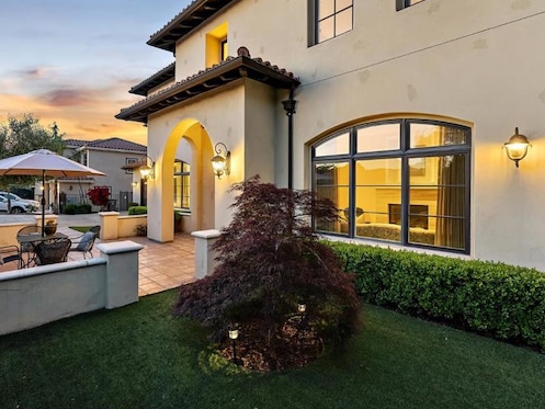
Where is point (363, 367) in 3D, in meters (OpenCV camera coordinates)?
(1.07, 1.93, 3.64)

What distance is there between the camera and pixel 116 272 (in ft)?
16.8

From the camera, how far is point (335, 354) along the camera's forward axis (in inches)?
153

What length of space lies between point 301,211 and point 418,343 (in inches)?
97.8

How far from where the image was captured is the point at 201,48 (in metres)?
10.6

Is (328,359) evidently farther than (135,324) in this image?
No

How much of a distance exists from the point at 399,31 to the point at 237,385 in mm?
6913

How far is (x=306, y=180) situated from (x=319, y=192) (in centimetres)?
47

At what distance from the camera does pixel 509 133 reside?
505cm

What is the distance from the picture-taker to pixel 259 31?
8675 millimetres

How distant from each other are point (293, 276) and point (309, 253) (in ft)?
1.47

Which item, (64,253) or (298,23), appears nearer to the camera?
(64,253)

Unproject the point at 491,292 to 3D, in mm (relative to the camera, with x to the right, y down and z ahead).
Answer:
(3078, 1226, 4358)

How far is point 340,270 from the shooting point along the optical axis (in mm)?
3837

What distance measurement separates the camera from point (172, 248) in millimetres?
9950

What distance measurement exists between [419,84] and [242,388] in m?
6.02

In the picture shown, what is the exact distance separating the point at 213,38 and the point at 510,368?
11631 mm

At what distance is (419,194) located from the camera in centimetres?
617

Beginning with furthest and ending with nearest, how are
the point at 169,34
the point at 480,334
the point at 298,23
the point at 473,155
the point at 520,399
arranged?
the point at 169,34 → the point at 298,23 → the point at 473,155 → the point at 480,334 → the point at 520,399

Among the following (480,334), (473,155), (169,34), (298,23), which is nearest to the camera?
(480,334)

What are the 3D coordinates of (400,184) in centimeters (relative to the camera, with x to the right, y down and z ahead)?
(270, -43, 638)

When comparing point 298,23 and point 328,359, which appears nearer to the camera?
point 328,359

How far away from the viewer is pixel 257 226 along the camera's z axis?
3590 millimetres
